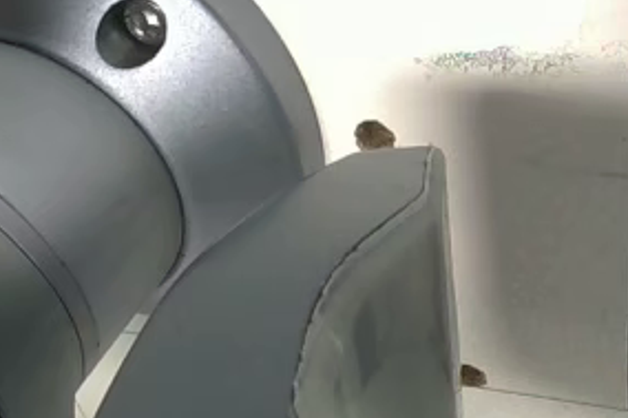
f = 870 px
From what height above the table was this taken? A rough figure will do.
138 millimeters
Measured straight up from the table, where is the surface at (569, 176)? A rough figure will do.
0 millimeters
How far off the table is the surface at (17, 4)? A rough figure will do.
21 millimeters
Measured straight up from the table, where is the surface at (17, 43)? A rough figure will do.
24 millimeters
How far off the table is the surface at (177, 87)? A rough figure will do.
17 millimeters
